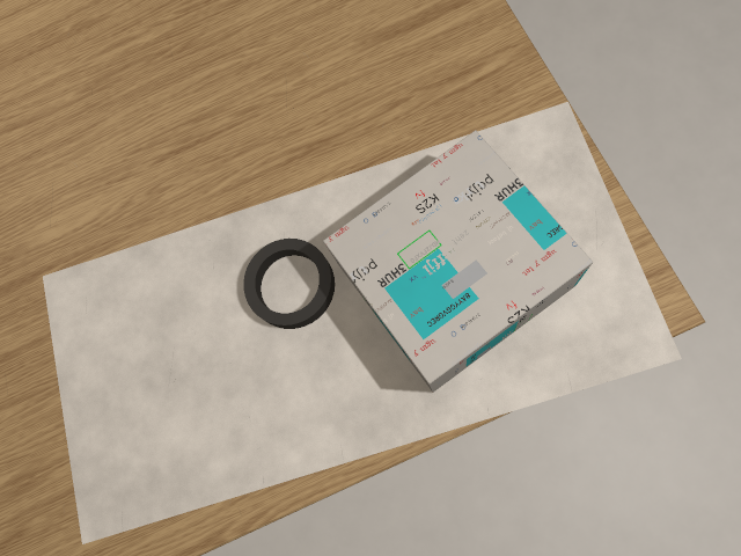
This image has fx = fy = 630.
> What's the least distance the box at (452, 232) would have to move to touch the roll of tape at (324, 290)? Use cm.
0.9 cm
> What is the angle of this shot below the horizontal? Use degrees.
73 degrees
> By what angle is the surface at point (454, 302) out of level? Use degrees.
0 degrees
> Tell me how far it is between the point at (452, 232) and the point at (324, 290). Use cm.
16.8 cm
